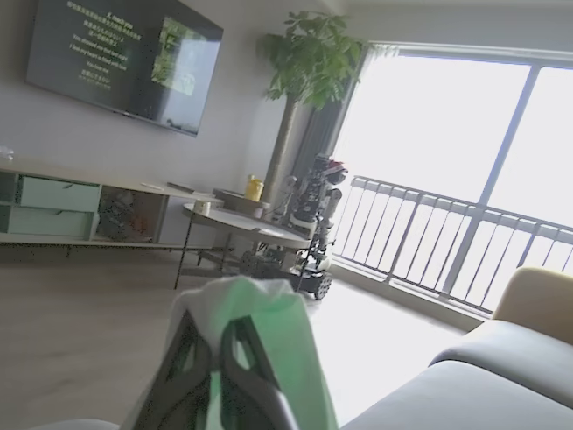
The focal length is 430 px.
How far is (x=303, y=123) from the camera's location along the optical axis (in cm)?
432.7

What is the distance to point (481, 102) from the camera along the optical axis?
13.021 ft

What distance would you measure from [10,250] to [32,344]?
3.618ft

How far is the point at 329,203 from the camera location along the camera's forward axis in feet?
10.488

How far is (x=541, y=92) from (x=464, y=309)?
69.05 inches

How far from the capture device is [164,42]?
8.938ft

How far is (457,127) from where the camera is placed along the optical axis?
4.042 metres

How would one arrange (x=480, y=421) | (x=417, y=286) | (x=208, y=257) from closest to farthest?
(x=480, y=421), (x=208, y=257), (x=417, y=286)

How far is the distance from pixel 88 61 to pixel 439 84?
2.988 meters

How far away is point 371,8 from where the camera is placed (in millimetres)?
4235

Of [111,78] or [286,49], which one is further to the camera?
[286,49]

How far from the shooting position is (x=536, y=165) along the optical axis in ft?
12.175

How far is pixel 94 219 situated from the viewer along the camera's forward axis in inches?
90.50

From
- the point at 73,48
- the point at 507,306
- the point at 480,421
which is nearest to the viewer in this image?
the point at 480,421

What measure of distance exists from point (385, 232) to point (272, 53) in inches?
73.20

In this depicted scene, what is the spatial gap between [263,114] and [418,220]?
1651mm

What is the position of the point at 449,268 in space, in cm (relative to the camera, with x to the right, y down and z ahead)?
(136.1, 46.8, 391.6)

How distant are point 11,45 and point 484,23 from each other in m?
3.320

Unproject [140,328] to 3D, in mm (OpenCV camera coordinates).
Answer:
(-624, 487, 1755)

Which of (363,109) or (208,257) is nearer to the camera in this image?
(208,257)

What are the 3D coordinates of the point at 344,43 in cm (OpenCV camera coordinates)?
(42.0, -129.8, 364.1)

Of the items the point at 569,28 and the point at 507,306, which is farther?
the point at 569,28

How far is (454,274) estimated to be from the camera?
3888mm
